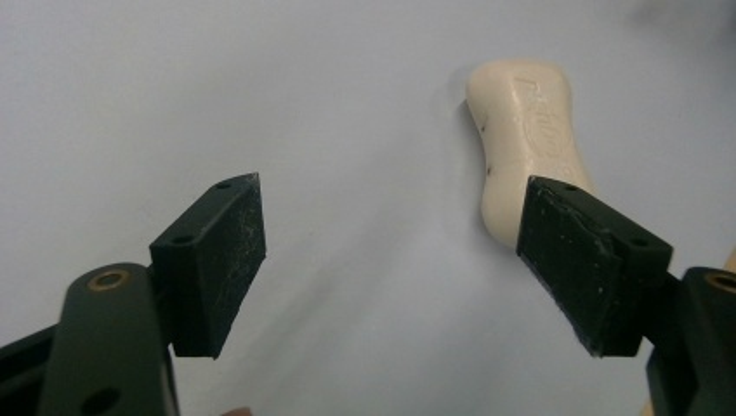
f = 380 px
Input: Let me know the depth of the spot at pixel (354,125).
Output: 19.1 centimetres
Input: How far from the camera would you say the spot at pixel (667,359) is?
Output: 6.7 centimetres
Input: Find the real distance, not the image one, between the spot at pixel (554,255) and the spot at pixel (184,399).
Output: 14.3 centimetres
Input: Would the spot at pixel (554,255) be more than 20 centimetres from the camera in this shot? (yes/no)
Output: No
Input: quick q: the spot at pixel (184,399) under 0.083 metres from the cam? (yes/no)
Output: No
